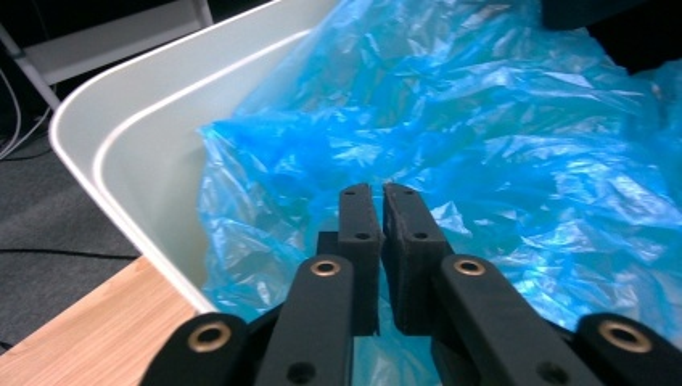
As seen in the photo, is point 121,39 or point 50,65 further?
point 121,39

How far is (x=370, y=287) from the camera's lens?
8.2cm

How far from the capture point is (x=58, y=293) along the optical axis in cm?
105.3

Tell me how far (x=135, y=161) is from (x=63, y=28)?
183.4 cm

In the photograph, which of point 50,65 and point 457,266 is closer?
point 457,266

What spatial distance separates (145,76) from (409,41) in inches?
5.19

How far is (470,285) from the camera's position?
0.219 ft

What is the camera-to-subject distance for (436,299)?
7.7cm

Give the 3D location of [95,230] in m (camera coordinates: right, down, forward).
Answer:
(-0.853, 0.127, 1.201)

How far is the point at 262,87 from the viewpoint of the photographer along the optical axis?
19.6 centimetres

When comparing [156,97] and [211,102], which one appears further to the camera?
[211,102]

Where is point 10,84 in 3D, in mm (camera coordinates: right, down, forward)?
(-1339, -444, 1404)

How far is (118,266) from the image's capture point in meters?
1.110

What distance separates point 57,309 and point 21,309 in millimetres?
105

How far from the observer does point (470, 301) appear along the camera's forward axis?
2.44 inches

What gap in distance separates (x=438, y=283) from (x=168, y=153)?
0.493 ft

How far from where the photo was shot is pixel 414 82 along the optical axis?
0.186 m
